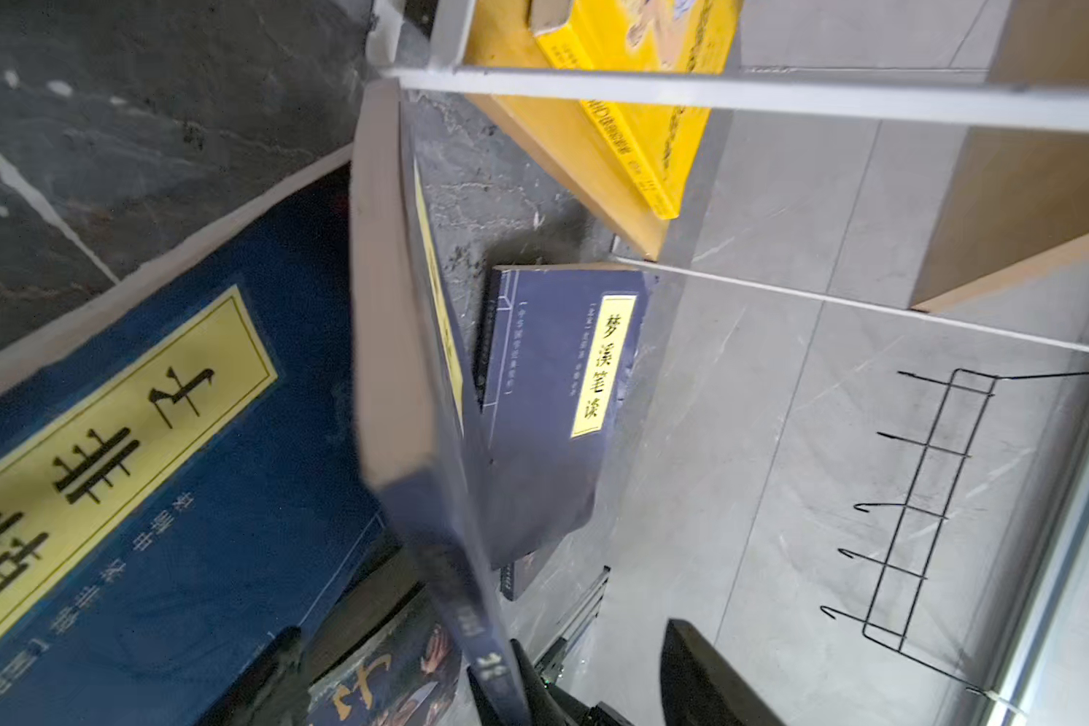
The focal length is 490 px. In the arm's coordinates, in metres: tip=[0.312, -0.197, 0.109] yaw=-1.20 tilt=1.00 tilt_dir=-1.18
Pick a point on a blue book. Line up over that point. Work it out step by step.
Blue book: pixel (47, 583)
Going straight down, the gripper lands at: (472, 654)
Error right in the image ≈ -0.038 m
Error up in the image ≈ 0.006 m
Image right, in the arm's axes = (cos(yaw), sin(yaw)) = (cos(-1.20), sin(-1.20)) = (0.362, -0.932)
Image up, in the arm's axes = (-sin(yaw), cos(yaw)) = (0.932, 0.362)
Move = error right · image right + error up · image up = -0.038 · (0.362, -0.932) + 0.006 · (0.932, 0.362) = (-0.008, 0.038) m
New position = tip + move = (0.312, -0.197) + (-0.008, 0.038) = (0.304, -0.159) m
Length of the move = √((-0.008)² + 0.038²) = 0.039 m
Already lined up (within 0.02 m)? 0.039 ≥ 0.02, so no
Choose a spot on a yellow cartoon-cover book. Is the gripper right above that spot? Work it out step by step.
Yellow cartoon-cover book: pixel (615, 14)
Going straight down, the gripper lands at: (472, 654)
Error right in the image ≈ 0.154 m
Error up in the image ≈ 0.120 m
Image right, in the arm's axes = (cos(yaw), sin(yaw)) = (cos(-1.20), sin(-1.20)) = (0.362, -0.932)
Image up, in the arm's axes = (-sin(yaw), cos(yaw)) = (0.932, 0.362)
Move = error right · image right + error up · image up = 0.154 · (0.362, -0.932) + 0.120 · (0.932, 0.362) = (0.168, -0.100) m
New position = tip + move = (0.312, -0.197) + (0.168, -0.100) = (0.480, -0.297) m
Length of the move = √(0.168² + (-0.100)²) = 0.196 m
Lined up (within 0.02 m)? 0.196 ≥ 0.02, so no
